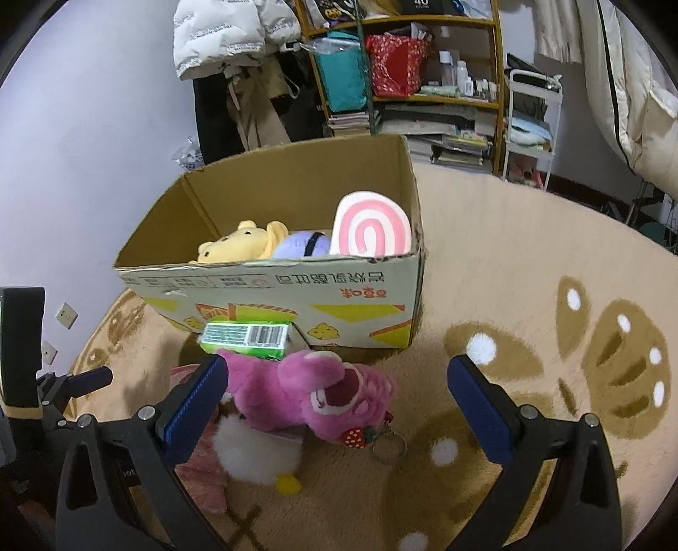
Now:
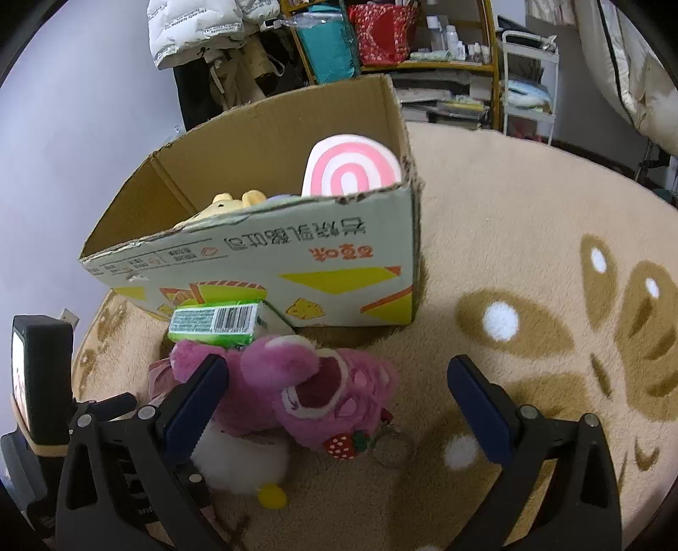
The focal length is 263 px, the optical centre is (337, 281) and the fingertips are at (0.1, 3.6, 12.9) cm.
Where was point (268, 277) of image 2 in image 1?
[300, 305]
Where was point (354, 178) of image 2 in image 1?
[374, 233]
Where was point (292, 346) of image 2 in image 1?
[328, 358]
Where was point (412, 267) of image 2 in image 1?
[413, 306]
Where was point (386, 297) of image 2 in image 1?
[390, 326]
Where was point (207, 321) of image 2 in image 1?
[240, 335]
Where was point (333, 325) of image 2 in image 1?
[344, 345]
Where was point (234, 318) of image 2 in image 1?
[267, 335]
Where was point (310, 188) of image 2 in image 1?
[339, 237]
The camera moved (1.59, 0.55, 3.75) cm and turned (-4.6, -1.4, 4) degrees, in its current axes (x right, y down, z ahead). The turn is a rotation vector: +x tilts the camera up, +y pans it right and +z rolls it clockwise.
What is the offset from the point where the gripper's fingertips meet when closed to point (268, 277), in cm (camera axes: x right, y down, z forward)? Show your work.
Same point in image 1: (300, 305)
Lens distortion: small
Without the rotation = (300, 305) rotated by (4.6, 1.4, -4) degrees = (308, 286)
Shift in x = 308 - 268 = 40 px
Pixels from centre = 308 - 337 = -29 px
Depth = (focal length · move right - pixels from centre · move ahead) / shift = (263 · 1.59 - (-29) · 3.75) / 40 = (418.17 - (-108.75)) / 40 = 526.92 / 40 = 13.2 cm
Right of the camera = (x - centre x) · depth / focal length = (268 - 337) · 13.2 / 263 = -3.5 cm
Down from the camera = (y - centre y) · depth / focal length = (277 - 281) · 13.2 / 263 = -0.2 cm
Offset = (right, down, depth) - fingertips = (-3.5, -0.2, 13.2) - (0.1, 3.6, 12.9) = (-3.6, -3.8, 0.3) cm
If I closed now, would that point be between the fingertips? no
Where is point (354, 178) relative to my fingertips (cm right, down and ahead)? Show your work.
Same point in image 1: (374, 233)
Lens distortion: too large to triangulate
Depth by eye ≈ 12.3 cm
Right of the camera ≈ 0.8 cm
Down from the camera ≈ -5.1 cm
Offset = (right, down, depth) - fingertips = (0.8, -5.1, 12.3) - (0.1, 3.6, 12.9) = (0.7, -8.7, -0.6) cm
If I closed now, would that point be between the fingertips? no
